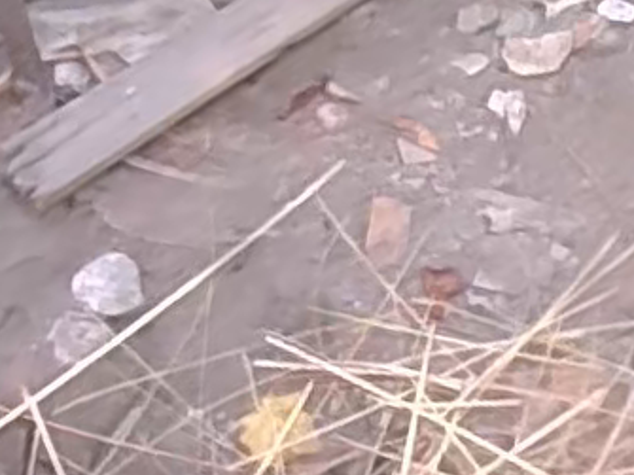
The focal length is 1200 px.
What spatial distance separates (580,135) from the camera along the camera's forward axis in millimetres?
1198

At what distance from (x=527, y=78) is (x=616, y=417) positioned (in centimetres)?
40.3

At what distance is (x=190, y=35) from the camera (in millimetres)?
1228

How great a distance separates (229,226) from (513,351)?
11.27 inches

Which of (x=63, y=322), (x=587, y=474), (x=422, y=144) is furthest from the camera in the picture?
(x=422, y=144)

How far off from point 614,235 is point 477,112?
19.2 cm

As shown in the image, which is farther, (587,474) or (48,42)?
(48,42)

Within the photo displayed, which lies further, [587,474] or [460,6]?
[460,6]

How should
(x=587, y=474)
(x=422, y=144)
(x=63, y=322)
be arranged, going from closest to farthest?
1. (x=587, y=474)
2. (x=63, y=322)
3. (x=422, y=144)

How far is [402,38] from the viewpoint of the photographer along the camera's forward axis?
1265 millimetres

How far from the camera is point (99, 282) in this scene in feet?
3.562

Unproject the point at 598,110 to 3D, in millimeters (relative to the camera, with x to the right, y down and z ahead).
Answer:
(284, -128, 1214)

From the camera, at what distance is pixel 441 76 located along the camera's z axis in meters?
1.241

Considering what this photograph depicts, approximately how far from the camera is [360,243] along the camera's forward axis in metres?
1.102

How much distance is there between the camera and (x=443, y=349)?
1034 millimetres

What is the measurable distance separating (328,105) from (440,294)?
257mm

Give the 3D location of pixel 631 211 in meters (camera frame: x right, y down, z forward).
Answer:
(0.295, -0.026, 1.139)

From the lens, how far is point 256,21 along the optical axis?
1.250 meters

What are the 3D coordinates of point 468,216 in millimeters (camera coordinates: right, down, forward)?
(142, -20, 1134)

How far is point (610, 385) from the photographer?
3.298 ft

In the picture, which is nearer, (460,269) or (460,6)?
(460,269)

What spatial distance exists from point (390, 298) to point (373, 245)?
0.188 feet

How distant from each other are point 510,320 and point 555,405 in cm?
9.3
